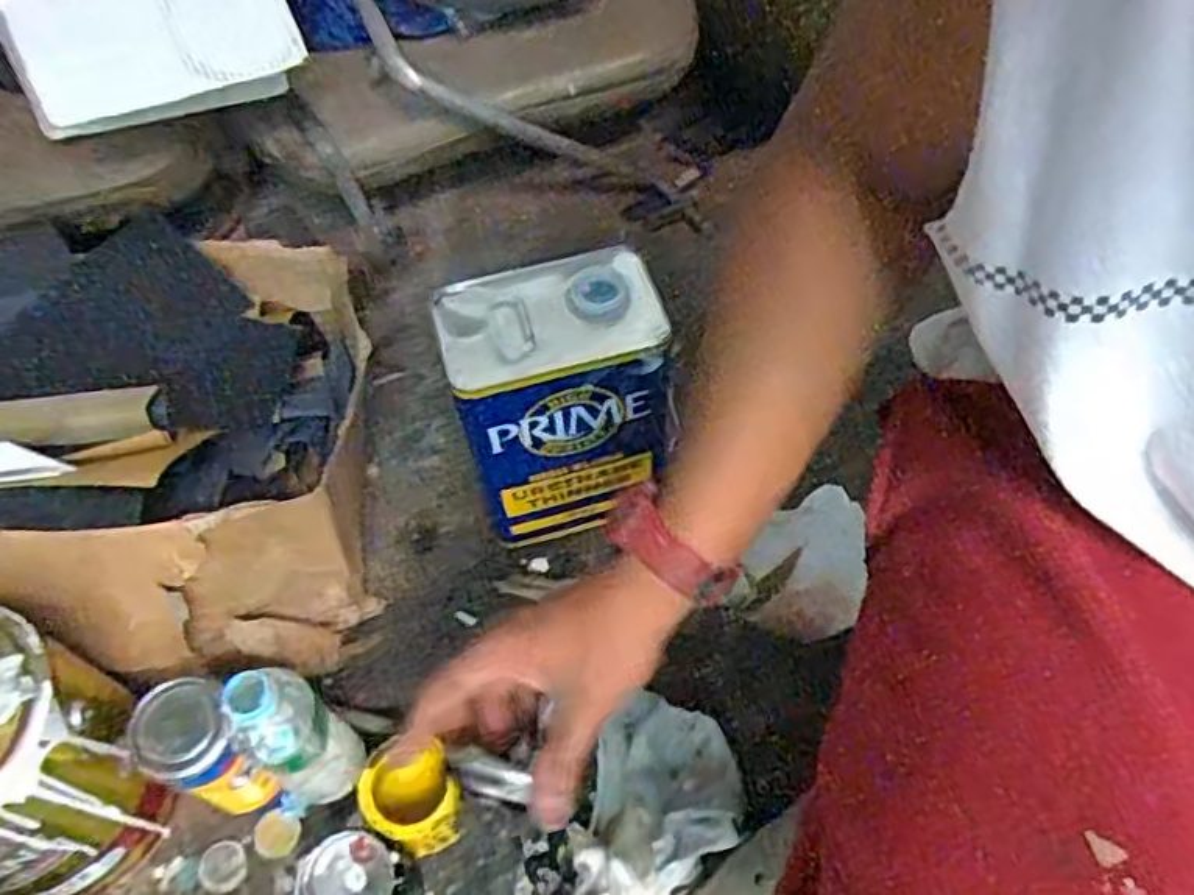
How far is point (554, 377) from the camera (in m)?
0.700
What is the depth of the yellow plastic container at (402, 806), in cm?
66.5
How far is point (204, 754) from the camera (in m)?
0.633
